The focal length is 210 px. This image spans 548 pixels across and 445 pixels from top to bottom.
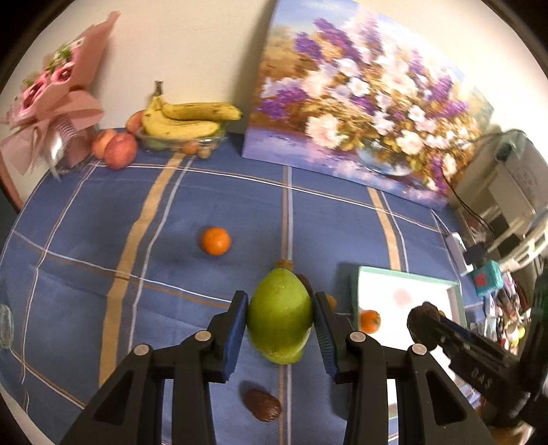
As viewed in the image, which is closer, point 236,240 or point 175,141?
point 236,240

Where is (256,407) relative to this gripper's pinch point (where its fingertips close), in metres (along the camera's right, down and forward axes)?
(-0.022, 0.143, 0.041)

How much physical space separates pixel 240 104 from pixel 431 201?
0.559m

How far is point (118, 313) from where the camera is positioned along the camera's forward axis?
0.659 feet

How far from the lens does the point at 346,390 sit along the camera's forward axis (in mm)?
217

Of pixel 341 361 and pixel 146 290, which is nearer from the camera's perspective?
pixel 341 361

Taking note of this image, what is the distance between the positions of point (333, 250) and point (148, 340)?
298 mm

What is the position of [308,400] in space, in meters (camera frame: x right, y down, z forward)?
(0.039, 0.197, 0.203)

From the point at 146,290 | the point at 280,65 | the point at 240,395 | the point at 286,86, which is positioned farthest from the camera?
the point at 286,86

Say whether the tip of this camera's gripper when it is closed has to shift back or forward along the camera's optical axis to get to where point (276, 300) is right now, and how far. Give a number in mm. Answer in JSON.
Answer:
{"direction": "back", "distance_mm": 22}

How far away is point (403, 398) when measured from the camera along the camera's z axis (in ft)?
0.173

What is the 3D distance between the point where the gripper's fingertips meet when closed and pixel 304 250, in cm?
19.3

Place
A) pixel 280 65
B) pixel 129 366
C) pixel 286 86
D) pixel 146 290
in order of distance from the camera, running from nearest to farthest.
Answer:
1. pixel 129 366
2. pixel 146 290
3. pixel 280 65
4. pixel 286 86

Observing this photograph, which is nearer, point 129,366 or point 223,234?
point 129,366

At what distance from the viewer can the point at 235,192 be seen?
348 millimetres

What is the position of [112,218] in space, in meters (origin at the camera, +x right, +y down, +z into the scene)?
(-0.269, -0.036, 0.265)

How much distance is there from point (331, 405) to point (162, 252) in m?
0.307

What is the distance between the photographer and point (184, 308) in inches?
9.15

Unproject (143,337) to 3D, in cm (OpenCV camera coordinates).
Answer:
(-16.3, 11.7, 19.8)

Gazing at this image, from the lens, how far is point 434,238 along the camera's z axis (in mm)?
425

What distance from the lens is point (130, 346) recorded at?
18.6cm

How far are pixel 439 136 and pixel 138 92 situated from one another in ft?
2.337

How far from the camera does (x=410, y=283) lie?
12.82 inches

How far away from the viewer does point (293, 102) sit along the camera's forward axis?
325mm

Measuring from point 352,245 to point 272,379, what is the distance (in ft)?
0.802

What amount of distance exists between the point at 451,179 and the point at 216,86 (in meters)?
0.638

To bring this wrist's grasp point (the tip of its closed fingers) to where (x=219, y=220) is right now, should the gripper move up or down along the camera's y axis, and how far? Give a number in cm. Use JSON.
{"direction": "up", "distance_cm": 6.6}
